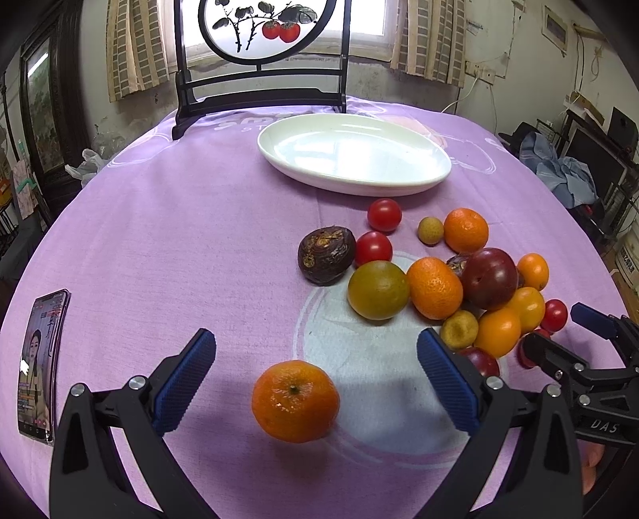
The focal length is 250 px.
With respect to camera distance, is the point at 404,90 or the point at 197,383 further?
the point at 404,90

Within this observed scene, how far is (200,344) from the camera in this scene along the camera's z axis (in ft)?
0.31

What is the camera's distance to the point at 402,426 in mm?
112

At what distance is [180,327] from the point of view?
14.9cm

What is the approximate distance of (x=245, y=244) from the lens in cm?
20.2

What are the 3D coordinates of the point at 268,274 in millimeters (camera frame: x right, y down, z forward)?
(-35, 9, 183)

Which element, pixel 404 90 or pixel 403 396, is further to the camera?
pixel 404 90

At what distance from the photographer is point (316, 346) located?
0.483 feet

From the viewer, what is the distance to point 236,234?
0.688 ft

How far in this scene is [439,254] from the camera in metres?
0.20

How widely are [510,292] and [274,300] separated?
0.529 feet

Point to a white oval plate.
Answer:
[399, 182]

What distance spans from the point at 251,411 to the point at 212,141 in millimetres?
387

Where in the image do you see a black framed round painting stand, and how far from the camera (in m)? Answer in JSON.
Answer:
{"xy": [261, 59], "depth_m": 0.354}

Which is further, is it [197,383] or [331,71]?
[331,71]

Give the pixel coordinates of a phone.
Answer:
[37,367]

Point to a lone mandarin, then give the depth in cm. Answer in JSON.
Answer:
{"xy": [296, 400], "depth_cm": 9.7}

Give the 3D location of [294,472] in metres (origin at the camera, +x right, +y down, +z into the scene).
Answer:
(-0.011, 0.111, 0.095)

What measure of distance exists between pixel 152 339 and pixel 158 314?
0.069ft

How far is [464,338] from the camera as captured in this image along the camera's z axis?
5.12 inches
